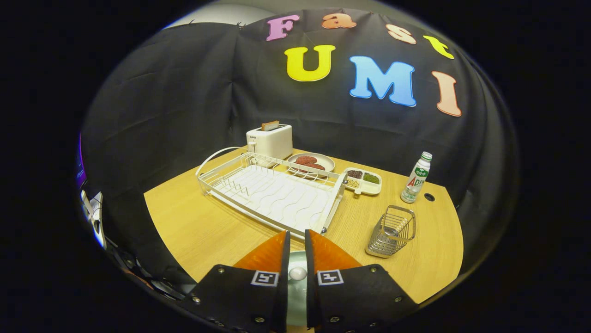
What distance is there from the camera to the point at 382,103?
587mm

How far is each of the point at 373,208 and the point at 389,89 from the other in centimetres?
63.6

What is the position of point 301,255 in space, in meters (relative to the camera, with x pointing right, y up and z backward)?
(0.003, -0.177, -0.244)

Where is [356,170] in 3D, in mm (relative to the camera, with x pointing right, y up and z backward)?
(244, 10, -615)

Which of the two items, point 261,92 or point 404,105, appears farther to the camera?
point 261,92

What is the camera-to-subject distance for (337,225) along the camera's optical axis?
0.354 meters

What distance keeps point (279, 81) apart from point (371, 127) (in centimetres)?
60.0

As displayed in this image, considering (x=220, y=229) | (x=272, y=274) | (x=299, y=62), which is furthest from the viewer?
(x=299, y=62)

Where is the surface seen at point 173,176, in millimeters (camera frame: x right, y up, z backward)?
(-759, -27, -676)

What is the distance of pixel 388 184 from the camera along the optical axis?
0.544 metres

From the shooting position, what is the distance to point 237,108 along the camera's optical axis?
0.885 meters

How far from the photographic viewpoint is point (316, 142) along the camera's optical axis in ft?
2.720

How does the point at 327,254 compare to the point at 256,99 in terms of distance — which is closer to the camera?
the point at 327,254

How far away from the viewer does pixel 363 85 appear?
1.889ft

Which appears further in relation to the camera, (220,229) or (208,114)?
(208,114)

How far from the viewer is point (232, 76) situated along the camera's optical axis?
2.488ft

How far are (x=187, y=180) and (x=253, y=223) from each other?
429mm

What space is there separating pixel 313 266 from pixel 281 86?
924mm

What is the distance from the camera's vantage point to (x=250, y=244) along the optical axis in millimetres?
286

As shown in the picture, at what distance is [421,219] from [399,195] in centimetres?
15.0

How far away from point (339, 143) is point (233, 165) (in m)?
0.547

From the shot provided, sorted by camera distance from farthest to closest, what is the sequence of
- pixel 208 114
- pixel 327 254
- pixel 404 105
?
pixel 208 114, pixel 404 105, pixel 327 254

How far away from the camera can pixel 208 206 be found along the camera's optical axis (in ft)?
1.305
